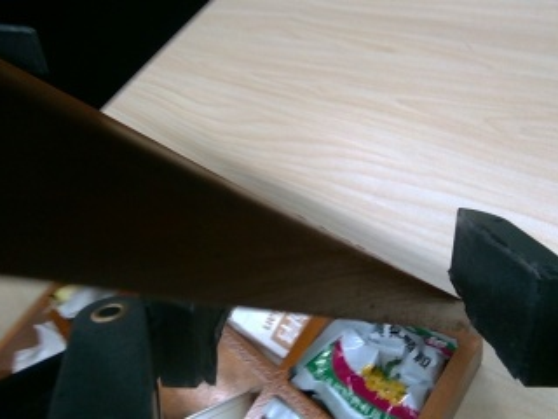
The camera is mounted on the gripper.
1. farther from camera: the spot at (175, 123) than the spot at (494, 334)? Answer yes or no.
Yes.
2. For this image, is the spot at (396, 28) less than 200 millimetres away from the camera? Answer yes or no.
No.
3. Quick check: how far is the spot at (330, 334) from the spot at (175, 123)?
321 millimetres.
4. At what distance from the camera does the spot at (246, 384) appear?
190 millimetres.
5. The spot at (225, 35) — depth?
492 millimetres.
6. Give the depth of the spot at (452, 86) relative to the camera.
290 millimetres.
